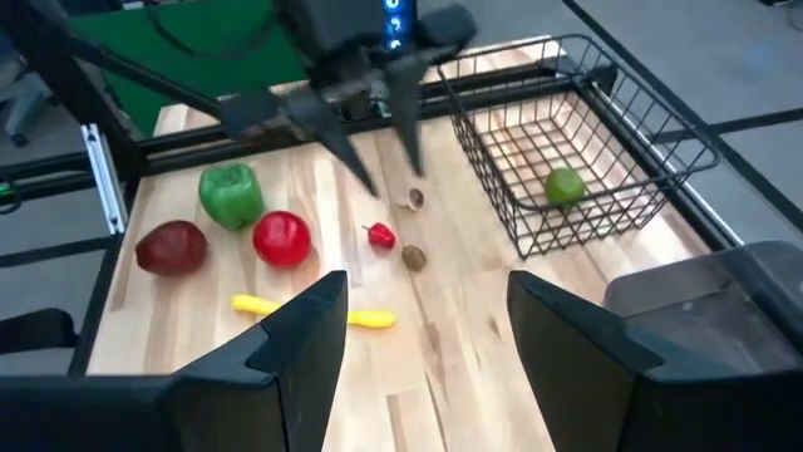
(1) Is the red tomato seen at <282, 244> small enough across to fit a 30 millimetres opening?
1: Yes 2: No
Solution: 2
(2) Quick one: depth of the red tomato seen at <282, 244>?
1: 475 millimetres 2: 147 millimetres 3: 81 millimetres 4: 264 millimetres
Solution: 1
